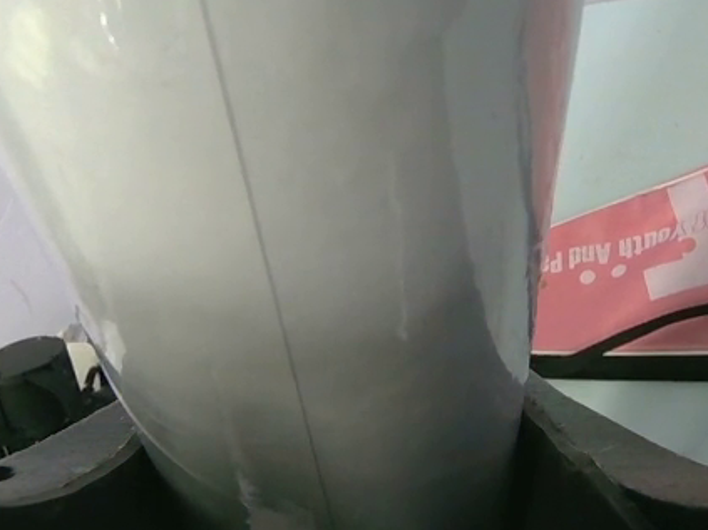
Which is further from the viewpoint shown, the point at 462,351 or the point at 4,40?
the point at 462,351

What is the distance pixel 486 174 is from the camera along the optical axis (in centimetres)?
6.1

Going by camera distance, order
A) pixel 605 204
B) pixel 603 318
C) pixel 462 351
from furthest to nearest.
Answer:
pixel 605 204 > pixel 603 318 > pixel 462 351

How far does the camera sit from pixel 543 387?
0.365 ft

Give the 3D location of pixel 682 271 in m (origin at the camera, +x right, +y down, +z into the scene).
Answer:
(0.227, 0.005, 0.449)

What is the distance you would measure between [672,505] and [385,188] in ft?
0.121

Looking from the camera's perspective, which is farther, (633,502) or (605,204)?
(605,204)

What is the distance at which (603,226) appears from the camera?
1.716 ft

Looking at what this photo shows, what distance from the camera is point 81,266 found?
66 millimetres

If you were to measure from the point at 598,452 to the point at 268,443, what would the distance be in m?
0.042

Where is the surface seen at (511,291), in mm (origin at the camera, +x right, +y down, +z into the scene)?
(18, 3, 73)

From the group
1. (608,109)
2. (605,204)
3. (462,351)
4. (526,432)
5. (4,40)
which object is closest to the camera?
(4,40)

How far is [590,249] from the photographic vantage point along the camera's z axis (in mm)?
518

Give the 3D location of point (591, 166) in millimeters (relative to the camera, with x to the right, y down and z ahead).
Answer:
(213, -88, 586)

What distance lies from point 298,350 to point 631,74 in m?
0.641

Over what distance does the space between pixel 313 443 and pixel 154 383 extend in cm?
1.9

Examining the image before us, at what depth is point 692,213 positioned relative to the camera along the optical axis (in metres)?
0.471

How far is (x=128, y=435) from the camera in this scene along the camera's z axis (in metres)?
0.090

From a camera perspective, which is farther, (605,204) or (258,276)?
(605,204)

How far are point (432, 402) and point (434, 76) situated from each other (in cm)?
3.7

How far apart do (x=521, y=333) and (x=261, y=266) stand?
0.037m

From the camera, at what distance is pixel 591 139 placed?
1.977 ft

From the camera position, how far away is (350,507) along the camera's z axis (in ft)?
0.263
